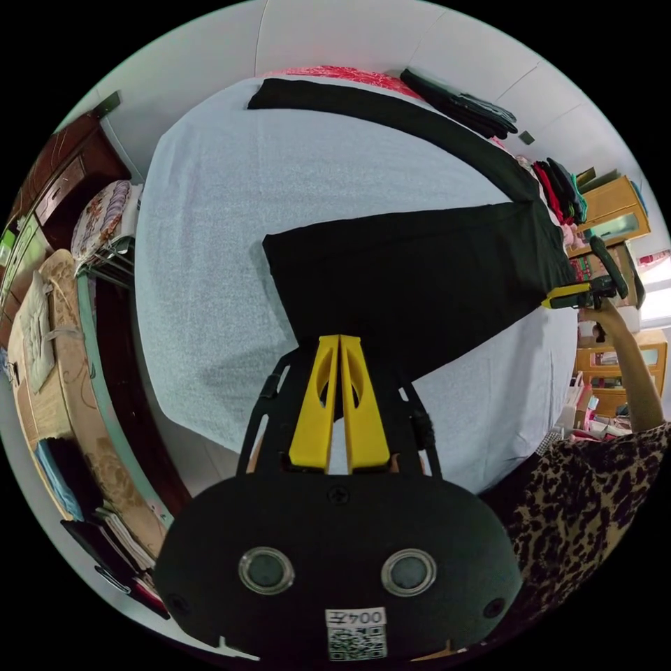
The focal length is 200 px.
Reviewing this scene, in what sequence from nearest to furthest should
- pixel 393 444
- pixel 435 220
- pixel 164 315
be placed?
pixel 393 444 < pixel 164 315 < pixel 435 220

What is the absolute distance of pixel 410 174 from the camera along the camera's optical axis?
0.26 metres

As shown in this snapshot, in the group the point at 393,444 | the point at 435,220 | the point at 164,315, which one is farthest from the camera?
the point at 435,220

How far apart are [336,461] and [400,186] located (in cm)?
41.9

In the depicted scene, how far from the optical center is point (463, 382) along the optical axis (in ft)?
0.87

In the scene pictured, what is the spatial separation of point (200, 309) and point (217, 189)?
0.17 metres

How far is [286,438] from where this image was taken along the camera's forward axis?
2.60 inches

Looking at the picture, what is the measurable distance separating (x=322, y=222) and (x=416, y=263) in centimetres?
13.6

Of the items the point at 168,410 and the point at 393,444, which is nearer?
the point at 393,444

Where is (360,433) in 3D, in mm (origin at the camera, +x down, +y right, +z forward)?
(35, 9, 69)

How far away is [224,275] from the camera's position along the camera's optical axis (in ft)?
0.63

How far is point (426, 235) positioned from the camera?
0.819ft

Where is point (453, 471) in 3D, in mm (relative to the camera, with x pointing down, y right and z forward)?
(232, 208, 268)

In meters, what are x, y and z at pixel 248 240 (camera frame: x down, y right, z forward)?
(-0.117, -0.104, 0.198)

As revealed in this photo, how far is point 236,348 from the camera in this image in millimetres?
193

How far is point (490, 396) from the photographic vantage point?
0.921ft

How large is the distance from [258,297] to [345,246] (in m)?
0.12

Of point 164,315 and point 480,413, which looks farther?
point 480,413

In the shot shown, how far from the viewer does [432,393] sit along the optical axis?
0.25 m

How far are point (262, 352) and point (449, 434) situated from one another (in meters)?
0.30

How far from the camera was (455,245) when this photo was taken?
262mm

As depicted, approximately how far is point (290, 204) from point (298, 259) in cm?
8.6

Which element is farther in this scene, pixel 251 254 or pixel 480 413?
pixel 480 413
